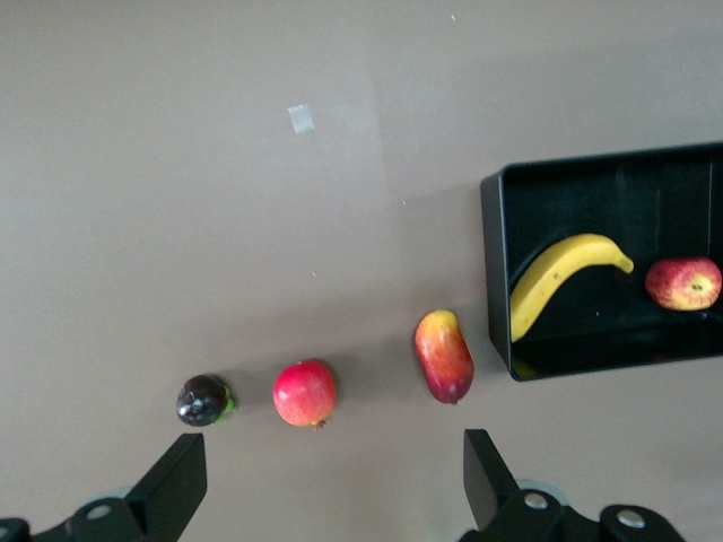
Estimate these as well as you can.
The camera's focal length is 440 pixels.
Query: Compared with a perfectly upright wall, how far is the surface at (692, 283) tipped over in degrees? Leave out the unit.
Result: 80
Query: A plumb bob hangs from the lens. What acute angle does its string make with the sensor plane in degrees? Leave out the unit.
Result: 80
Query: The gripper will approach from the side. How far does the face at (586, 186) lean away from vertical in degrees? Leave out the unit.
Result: 90
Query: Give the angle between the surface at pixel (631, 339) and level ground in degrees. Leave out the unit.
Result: 88
